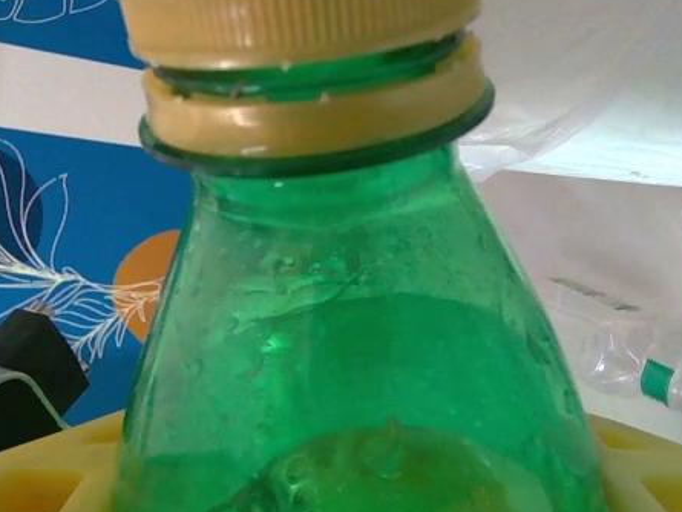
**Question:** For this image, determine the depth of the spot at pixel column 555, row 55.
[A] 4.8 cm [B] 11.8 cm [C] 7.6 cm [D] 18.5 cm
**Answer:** D

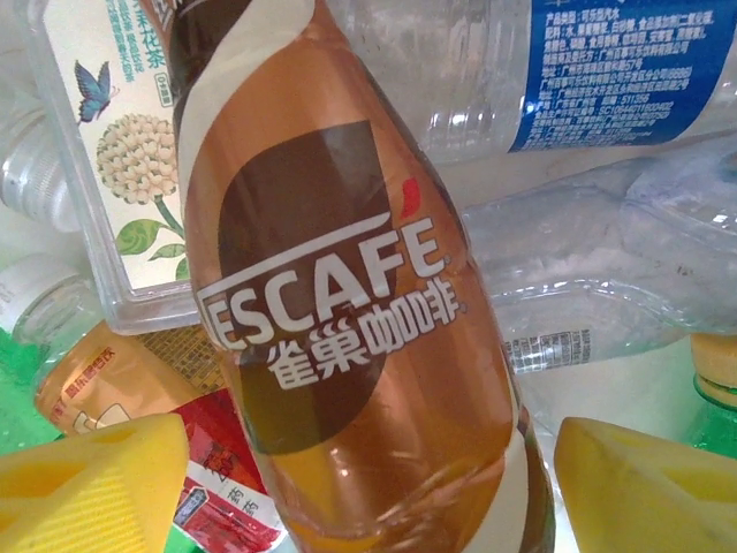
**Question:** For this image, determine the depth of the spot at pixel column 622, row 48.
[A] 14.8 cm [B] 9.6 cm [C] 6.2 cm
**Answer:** B

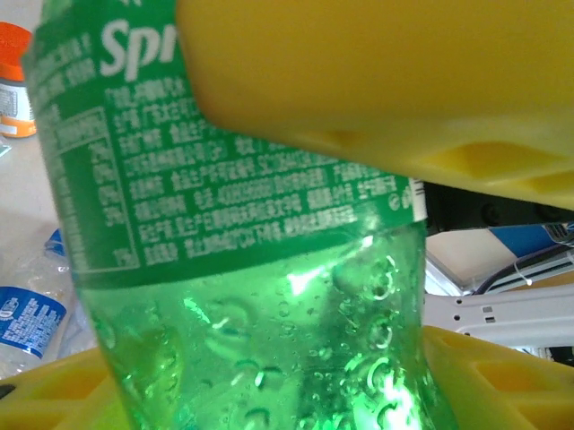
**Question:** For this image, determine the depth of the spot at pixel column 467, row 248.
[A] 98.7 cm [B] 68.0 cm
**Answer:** B

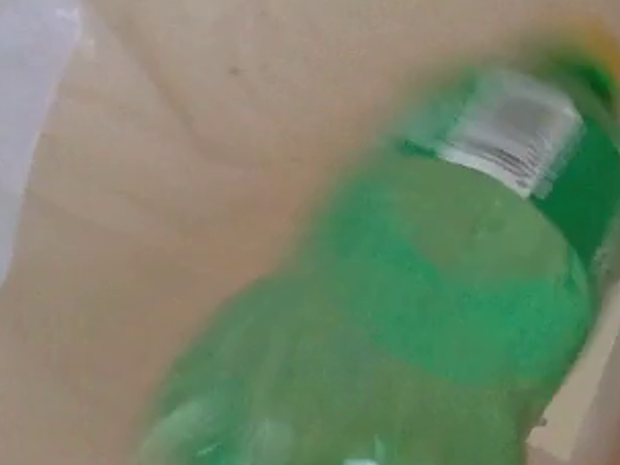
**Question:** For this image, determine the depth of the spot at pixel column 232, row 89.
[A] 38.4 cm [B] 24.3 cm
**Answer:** B

